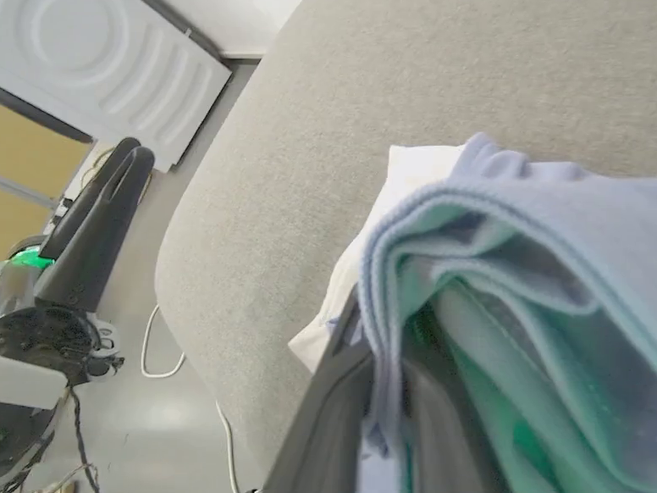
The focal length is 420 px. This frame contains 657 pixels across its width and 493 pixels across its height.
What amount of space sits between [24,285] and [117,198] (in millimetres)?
65

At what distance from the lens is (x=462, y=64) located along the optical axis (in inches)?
10.75

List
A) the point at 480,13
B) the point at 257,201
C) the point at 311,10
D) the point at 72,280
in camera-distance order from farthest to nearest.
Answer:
the point at 311,10 > the point at 257,201 > the point at 480,13 > the point at 72,280

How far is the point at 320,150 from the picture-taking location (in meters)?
0.343

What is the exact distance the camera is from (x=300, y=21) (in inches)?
19.12

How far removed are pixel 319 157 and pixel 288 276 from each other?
0.098 m

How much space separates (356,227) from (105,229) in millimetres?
140

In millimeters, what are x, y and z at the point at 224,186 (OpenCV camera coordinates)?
(-101, -59, 433)

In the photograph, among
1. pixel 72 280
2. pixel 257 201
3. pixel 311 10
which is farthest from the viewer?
pixel 311 10

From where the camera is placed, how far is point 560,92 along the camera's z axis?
213 mm

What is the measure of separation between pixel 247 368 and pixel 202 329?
0.076m

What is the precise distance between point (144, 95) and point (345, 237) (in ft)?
5.180

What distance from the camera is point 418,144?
0.270 meters

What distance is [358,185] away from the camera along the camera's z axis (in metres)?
0.293

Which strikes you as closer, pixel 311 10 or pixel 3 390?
pixel 3 390

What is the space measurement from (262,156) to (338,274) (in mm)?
178

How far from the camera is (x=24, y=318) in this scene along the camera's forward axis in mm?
225

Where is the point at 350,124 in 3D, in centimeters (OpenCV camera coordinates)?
(1.7, -9.5, 32.9)

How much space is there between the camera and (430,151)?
0.814 feet

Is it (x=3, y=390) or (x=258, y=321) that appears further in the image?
(x=258, y=321)

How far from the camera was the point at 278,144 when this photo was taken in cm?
39.3

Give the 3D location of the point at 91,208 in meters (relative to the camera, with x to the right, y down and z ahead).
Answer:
(-0.117, -0.019, 0.226)

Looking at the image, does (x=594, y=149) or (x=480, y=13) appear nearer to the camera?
(x=594, y=149)
